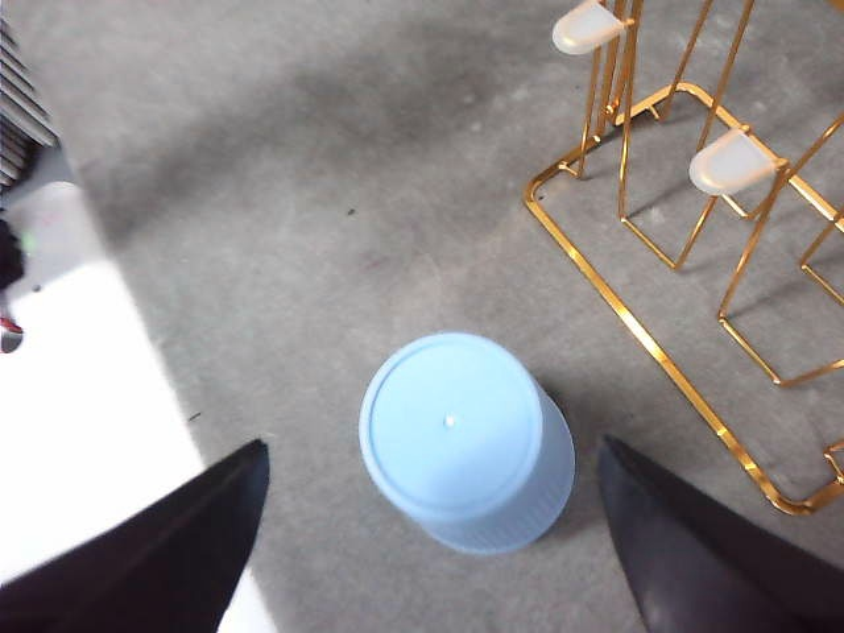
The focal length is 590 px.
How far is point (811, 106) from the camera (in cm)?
35.4
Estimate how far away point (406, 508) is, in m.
0.176
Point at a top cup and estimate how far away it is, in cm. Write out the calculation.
Location: (466, 435)
Opposite edges: (402, 510), (533, 379)
Apparent span = √((533 - 402)² + (510 - 379)²) = 185 px
Actual span ≈ 5.5 cm
Depth = focal length · actual span / apparent span = 590 · 5.5 / 185 = 17.5 cm
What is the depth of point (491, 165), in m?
0.380
